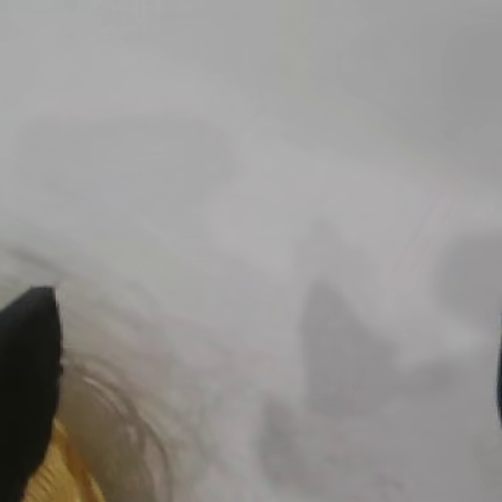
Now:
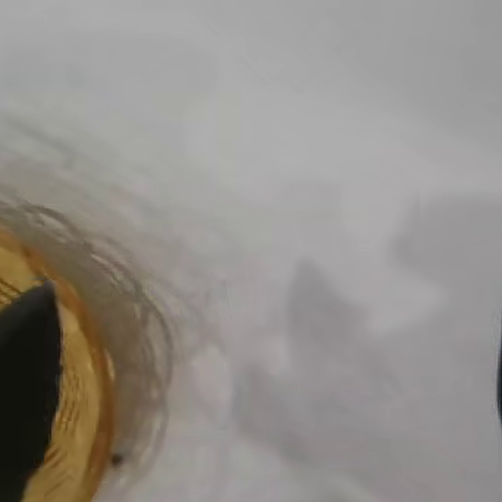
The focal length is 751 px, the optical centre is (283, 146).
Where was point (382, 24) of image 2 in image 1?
[361, 113]
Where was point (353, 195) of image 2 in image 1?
[347, 294]
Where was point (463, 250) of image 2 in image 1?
[467, 344]
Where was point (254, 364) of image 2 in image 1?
[259, 487]
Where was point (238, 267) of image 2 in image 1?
[235, 380]
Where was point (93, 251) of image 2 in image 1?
[85, 374]
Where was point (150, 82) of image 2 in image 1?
[134, 191]
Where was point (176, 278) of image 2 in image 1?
[172, 396]
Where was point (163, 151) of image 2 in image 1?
[151, 261]
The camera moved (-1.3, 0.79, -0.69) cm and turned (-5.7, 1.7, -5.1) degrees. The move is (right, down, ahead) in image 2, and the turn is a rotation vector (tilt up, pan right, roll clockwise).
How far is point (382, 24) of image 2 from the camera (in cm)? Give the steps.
Same point in image 1: (361, 113)
Lens distortion: small
Corrected for the turn = (361, 113) rotated by (5.7, -1.7, 5.1) degrees = (345, 44)
Disparity in x = 345 − 382 = -37 px
Pixels from centre = 345 − 283 = 62 px
Depth = (focal length × move right − pixels from centre × move ahead) ÷ disparity = (751 × (-1.3) − 62 × (-0.69)) ÷ (-37) = (-976.3 − (-42.78)) ÷ (-37) = -933.52 ÷ (-37) = 25.2 cm
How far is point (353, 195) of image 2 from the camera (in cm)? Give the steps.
Same point in image 1: (347, 294)
Lens distortion: small
Corrected for the turn = (347, 294) rotated by (5.7, -1.7, 5.1) degrees = (314, 222)
Disparity in x = 314 − 353 = -39 px
Pixels from centre = 314 − 283 = 31 px
Depth = (focal length × move right − pixels from centre × move ahead) ÷ disparity = (751 × (-1.3) − 31 × (-0.69)) ÷ (-39) = (-976.3 − (-21.39)) ÷ (-39) = -954.91 ÷ (-39) = 24.5 cm
